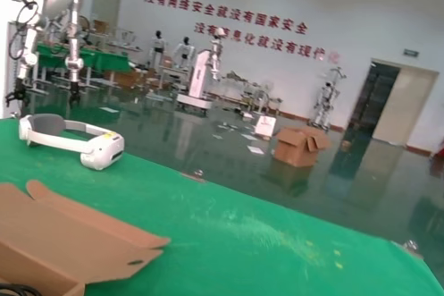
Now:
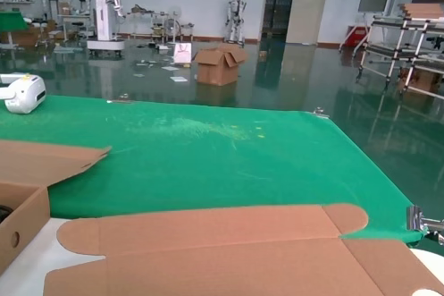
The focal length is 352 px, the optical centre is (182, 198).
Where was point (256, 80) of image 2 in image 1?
[332, 168]
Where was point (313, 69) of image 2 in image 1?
[396, 171]
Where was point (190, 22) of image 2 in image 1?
[279, 98]
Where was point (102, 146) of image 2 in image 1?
[161, 233]
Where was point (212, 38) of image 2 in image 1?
[297, 116]
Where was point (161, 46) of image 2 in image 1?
[245, 114]
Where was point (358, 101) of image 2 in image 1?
out of view
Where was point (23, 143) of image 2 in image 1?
[83, 207]
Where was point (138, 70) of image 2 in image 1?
[218, 131]
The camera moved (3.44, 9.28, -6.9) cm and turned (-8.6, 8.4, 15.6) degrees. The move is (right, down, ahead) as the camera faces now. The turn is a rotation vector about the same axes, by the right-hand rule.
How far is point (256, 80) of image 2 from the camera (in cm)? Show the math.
Same point in image 1: (332, 168)
Lens distortion: small
With the camera's turn undone = (332, 168) rotated by (8.6, -8.4, -15.6) degrees = (258, 85)
Parallax in y = 85 - 80 = 5 px, too small to triangulate
Depth ≈ 415.0 cm
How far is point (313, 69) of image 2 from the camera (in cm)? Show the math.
Same point in image 1: (396, 171)
Lens distortion: small
With the camera's turn undone = (396, 171) rotated by (8.6, -8.4, -15.6) degrees = (316, 73)
Parallax in y = 73 - 69 = 4 px, too small to triangulate
Depth ≈ 469.3 cm
